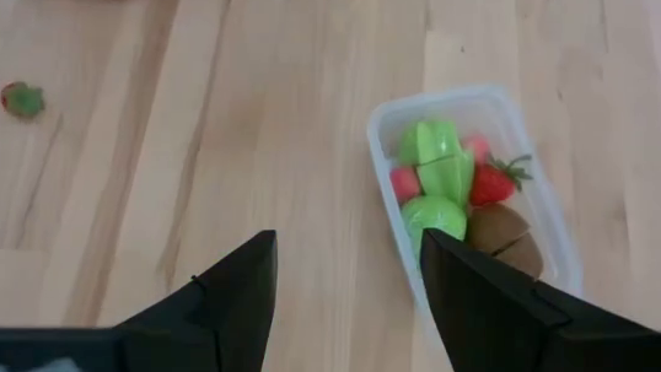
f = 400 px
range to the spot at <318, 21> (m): 0.371
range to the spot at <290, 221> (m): 0.320
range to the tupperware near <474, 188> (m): 0.315
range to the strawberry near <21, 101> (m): 0.299
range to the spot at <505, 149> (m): 0.317
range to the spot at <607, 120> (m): 0.385
